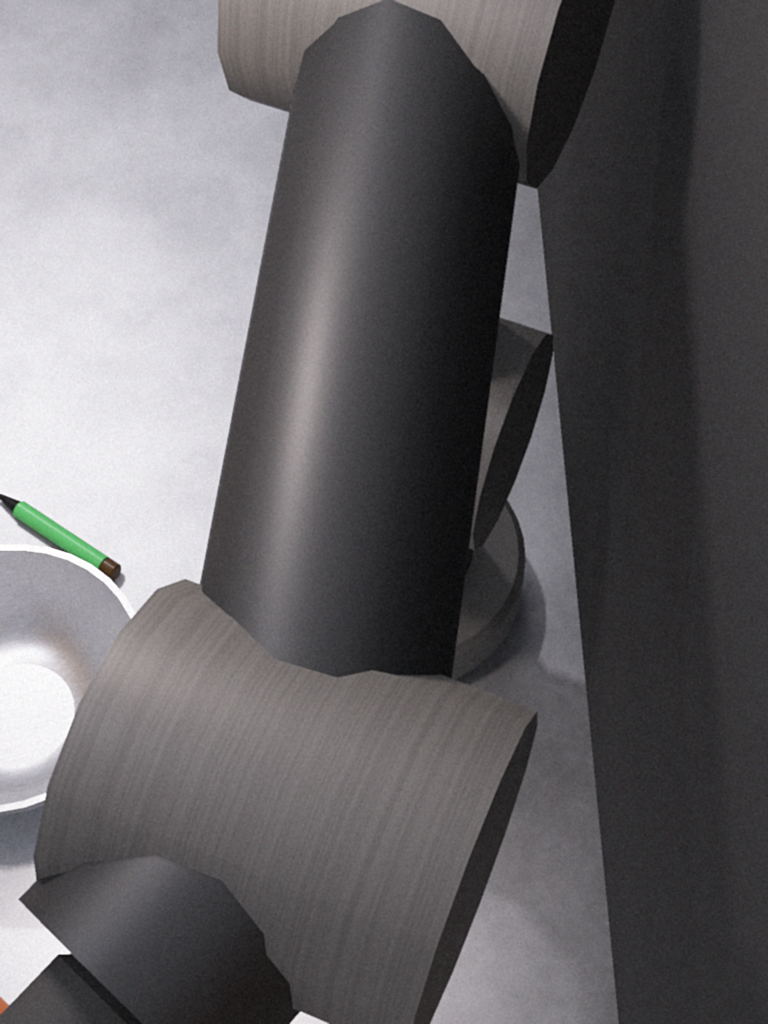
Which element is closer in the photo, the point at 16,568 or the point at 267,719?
the point at 267,719

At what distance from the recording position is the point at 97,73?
3.561 ft

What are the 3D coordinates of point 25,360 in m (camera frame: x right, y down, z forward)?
(-0.209, -0.088, 0.968)

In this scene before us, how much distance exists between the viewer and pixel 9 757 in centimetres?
83.7

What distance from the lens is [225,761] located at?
430mm

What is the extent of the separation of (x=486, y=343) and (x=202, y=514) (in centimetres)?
42.7

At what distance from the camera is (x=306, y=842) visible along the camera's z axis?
42.3cm

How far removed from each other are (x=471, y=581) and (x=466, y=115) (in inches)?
14.67

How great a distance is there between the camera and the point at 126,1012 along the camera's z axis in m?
0.436

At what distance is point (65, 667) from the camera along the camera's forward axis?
86.1 centimetres

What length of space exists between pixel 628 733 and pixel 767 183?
32.6 centimetres

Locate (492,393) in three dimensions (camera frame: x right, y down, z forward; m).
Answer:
(0.045, -0.049, 0.690)

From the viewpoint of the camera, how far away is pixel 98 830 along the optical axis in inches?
17.16

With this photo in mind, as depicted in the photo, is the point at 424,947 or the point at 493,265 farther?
the point at 493,265

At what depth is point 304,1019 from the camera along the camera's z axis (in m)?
0.774

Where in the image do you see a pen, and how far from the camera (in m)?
(62, 536), 0.895 m

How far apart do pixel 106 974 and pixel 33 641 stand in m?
0.463

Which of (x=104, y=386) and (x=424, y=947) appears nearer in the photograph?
(x=424, y=947)
